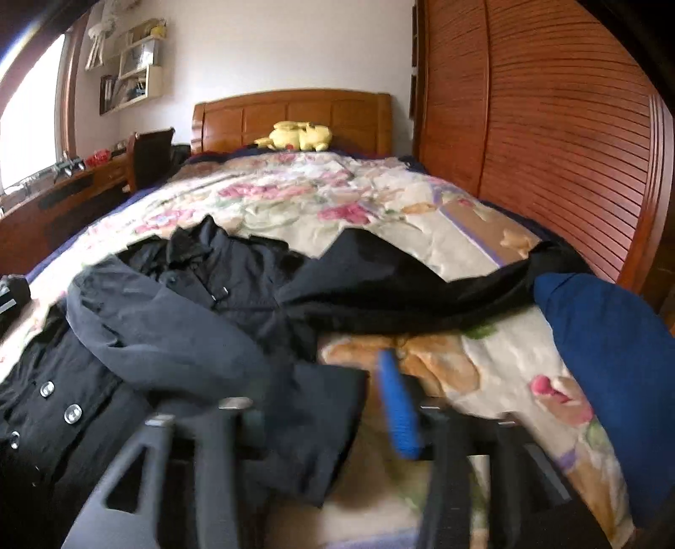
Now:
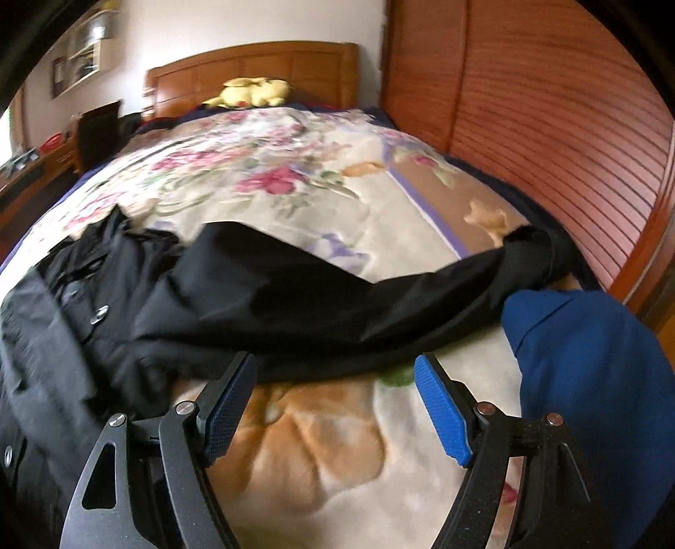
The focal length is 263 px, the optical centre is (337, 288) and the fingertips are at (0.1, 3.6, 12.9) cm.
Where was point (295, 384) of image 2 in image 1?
[412, 336]
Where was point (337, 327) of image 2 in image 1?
[443, 292]
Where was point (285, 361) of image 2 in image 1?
[409, 319]
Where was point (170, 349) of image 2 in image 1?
[323, 308]
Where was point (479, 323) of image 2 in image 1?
[519, 301]
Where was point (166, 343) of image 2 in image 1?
[318, 304]
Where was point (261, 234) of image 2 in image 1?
[383, 241]
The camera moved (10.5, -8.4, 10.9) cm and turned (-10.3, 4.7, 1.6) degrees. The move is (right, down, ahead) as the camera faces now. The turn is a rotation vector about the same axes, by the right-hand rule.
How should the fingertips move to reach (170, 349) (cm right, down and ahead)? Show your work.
In image 1: (323, 308)
Lens distortion: too large to triangulate
Depth: about 18.8 cm
Right of the camera: about -14.4 cm
Down from the camera: about 5.2 cm
From the fingertips = (right, down, depth) - fingertips = (-14.4, 5.2, 18.8) - (0.1, 3.6, 12.9) = (-14.5, 1.6, 5.9) cm
Would the fingertips close on that exact spot? no
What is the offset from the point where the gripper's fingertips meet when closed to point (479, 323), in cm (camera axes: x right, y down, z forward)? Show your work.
In image 1: (519, 301)
Lens distortion: large, but it mostly cancels out here
Without the rotation = (519, 301) rotated by (10.3, -4.7, -1.6) degrees = (490, 249)
Shift in y = 249 - 323 = -74 px
Pixels from centre = 249 - 288 = -39 px
Depth = (focal length * move down - pixels from centre * move ahead) / shift = (263 * (-8.4) - (-39) * 10.9) / (-74) = (-2209.2 - (-425.1)) / (-74) = -1784.1 / (-74) = 24.1 cm
Right of the camera: about 14.6 cm
Down from the camera: about 3.5 cm
From the fingertips = (right, down, depth) - fingertips = (14.6, 3.5, 24.1) - (0.1, 3.6, 12.9) = (14.5, -0.1, 11.2) cm
Would the fingertips close on that exact spot? no
